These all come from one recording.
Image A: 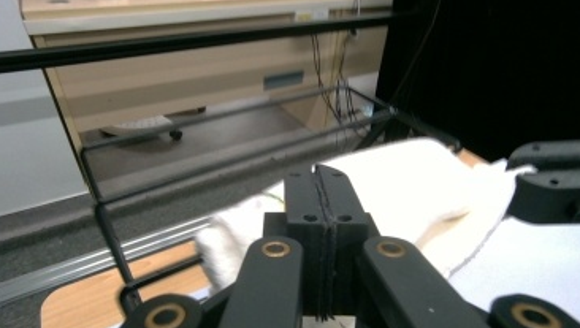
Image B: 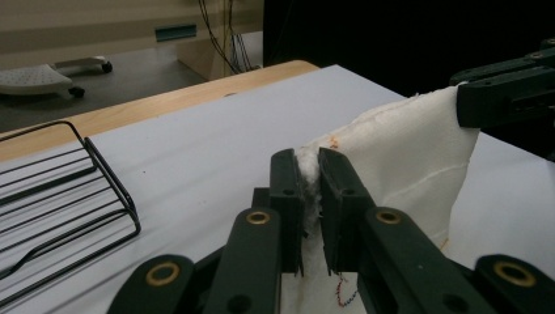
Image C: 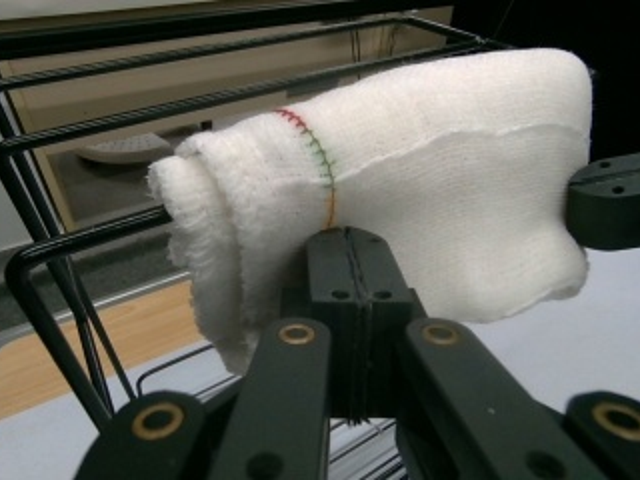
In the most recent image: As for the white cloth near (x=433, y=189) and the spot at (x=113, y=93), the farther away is the spot at (x=113, y=93).
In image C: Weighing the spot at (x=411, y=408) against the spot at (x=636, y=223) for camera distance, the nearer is the spot at (x=411, y=408).
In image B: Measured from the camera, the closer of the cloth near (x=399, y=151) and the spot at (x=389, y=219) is the spot at (x=389, y=219).
